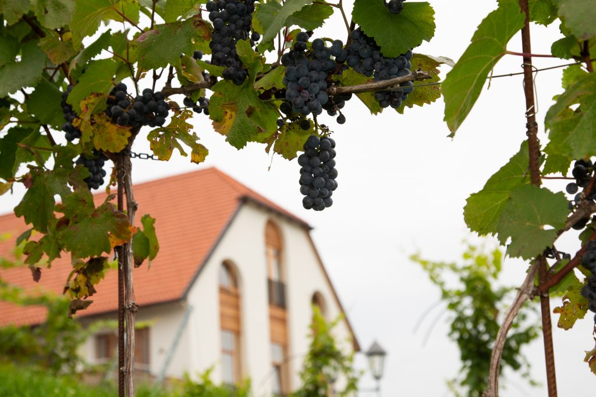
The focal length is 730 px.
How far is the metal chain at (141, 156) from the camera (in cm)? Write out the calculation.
Endpoints: (127, 153), (158, 159)
Physical span ≈ 9.7 cm
Span in the image = sqrt((158 - 127)^2 + (159 - 153)^2) = 32 px
Distance = focal length * physical span / span in the image = 730 * 9.7 / 32 = 221.3 cm
